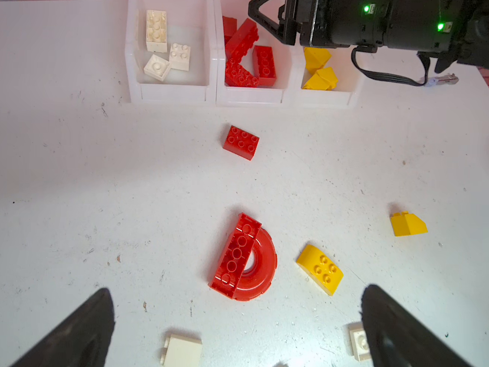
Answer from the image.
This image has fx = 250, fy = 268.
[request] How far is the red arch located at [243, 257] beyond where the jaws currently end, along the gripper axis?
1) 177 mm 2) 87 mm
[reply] 1) 177 mm
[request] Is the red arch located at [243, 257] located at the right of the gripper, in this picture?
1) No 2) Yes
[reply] 2) Yes
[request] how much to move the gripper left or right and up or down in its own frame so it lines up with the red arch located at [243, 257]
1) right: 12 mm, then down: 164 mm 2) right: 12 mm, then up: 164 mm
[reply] 1) right: 12 mm, then down: 164 mm
